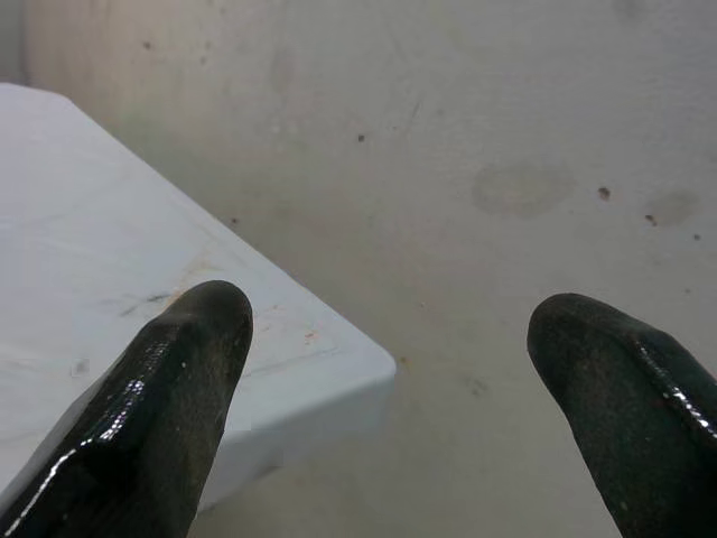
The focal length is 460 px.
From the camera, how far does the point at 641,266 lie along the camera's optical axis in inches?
11.93

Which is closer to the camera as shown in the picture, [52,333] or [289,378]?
[52,333]

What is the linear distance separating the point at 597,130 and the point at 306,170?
31.2 cm

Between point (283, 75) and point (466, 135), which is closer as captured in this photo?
point (466, 135)

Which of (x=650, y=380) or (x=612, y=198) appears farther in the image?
(x=612, y=198)

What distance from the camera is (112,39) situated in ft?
2.89

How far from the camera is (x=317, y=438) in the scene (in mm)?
266

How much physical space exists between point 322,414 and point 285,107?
409 millimetres

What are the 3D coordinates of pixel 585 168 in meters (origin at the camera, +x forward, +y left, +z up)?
(0.324, -0.162, 0.075)

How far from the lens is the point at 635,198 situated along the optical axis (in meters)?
0.30

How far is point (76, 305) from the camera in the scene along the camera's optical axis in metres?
0.24

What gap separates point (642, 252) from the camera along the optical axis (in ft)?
0.99

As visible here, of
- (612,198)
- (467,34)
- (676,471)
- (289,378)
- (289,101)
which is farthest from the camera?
(289,101)

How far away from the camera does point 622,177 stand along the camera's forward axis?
30.9 centimetres

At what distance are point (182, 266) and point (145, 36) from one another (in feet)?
2.35

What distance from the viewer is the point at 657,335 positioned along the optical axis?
0.07 metres

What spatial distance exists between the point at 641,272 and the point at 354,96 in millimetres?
317

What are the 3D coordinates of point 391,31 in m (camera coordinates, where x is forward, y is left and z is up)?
(0.436, -0.029, 0.234)

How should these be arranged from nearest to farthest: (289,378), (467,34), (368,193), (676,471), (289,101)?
(676,471)
(289,378)
(467,34)
(368,193)
(289,101)

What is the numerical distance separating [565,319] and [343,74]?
452 millimetres

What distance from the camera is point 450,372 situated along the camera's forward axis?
16.03 inches

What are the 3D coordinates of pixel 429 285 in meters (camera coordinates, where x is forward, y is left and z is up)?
(0.417, -0.062, -0.013)

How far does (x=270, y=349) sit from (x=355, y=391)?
58 millimetres
